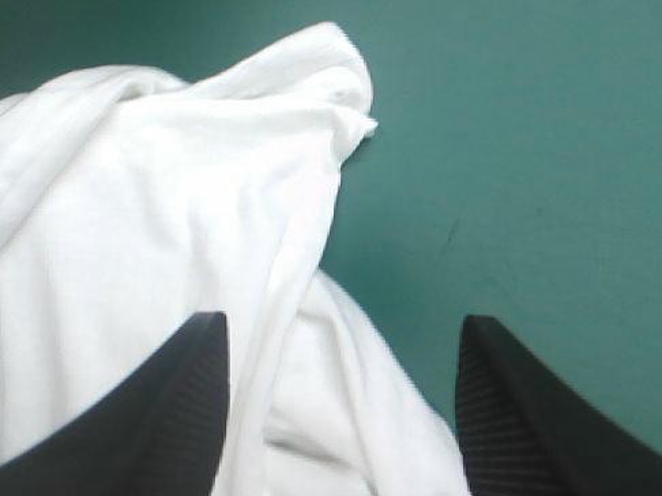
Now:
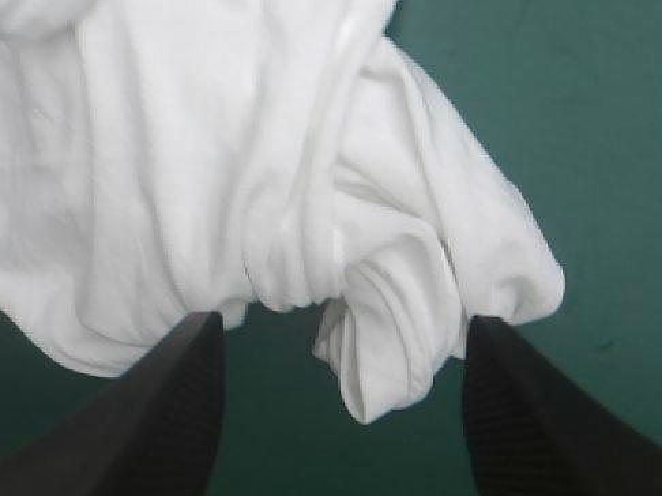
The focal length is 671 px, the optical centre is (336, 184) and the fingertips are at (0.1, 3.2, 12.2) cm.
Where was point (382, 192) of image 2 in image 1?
[313, 445]
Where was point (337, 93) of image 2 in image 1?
[269, 342]
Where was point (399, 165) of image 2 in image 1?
[331, 414]
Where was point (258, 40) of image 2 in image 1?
[187, 283]
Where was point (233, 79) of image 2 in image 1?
[161, 325]
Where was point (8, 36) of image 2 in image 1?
out of view
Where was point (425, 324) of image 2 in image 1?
out of view
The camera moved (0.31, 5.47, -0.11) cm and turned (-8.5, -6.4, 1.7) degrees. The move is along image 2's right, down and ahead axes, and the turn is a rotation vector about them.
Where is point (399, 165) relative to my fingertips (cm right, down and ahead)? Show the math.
In image 1: (331, 414)
Lens distortion: small
Without the rotation = (331, 414) rotated by (8.5, 6.4, -1.7) degrees = (410, 307)
Shift in y = 307 - 165 = 142 px
Pixels from centre = 307 - 184 = 123 px
Depth = (focal length × move down - pixels from centre × move ahead) / shift = (671 × 5.47 - 123 × (-0.11)) / 142 = (3670.37 - (-13.53)) / 142 = 3683.9 / 142 = 25.9 cm
Right of the camera = (x - centre x) × depth / focal length = (399 - 336) × 25.9 / 671 = 2.4 cm
Down from the camera = (y - centre y) × depth / focal length = (165 - 184) × 25.9 / 671 = -0.7 cm
Offset = (right, down, depth) - fingertips = (2.4, -0.7, 25.9) - (0.1, 3.2, 12.2) = (2.3, -3.9, 13.7) cm
Is that point where the fingertips would close? no
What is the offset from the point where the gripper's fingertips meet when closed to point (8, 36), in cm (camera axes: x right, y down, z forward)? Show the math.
In image 1: out of view, so can't triangulate
Depth ≈ 24.1 cm
Right of the camera ≈ -11.6 cm
Down from the camera ≈ -5.3 cm
Offset = (right, down, depth) - fingertips = (-11.6, -5.3, 24.1) - (0.1, 3.2, 12.2) = (-11.7, -8.5, 11.9) cm
Is that point where the fingertips would close? no
